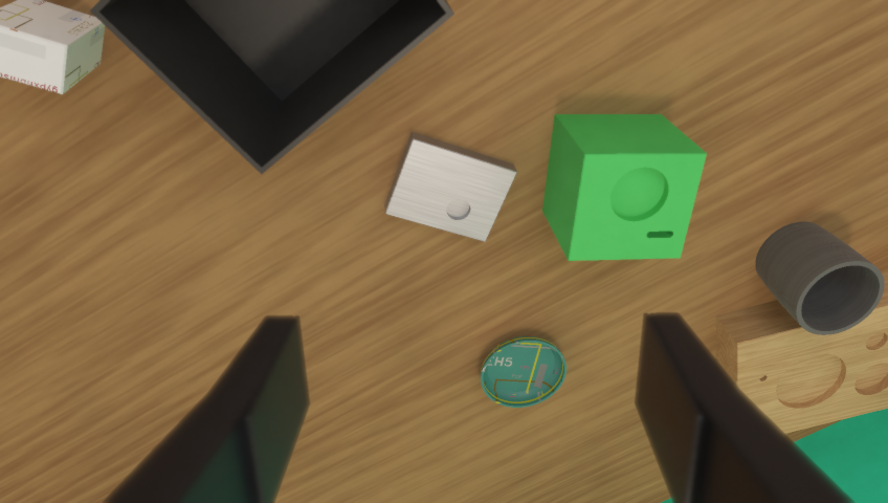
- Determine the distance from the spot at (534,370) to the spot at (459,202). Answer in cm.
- 15.0 centimeters
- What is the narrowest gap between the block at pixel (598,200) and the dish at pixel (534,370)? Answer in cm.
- 9.1 centimeters
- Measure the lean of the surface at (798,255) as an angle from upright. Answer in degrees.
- 1°
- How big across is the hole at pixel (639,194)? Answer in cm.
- 3.1 centimeters
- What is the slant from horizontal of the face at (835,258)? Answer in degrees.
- 90°
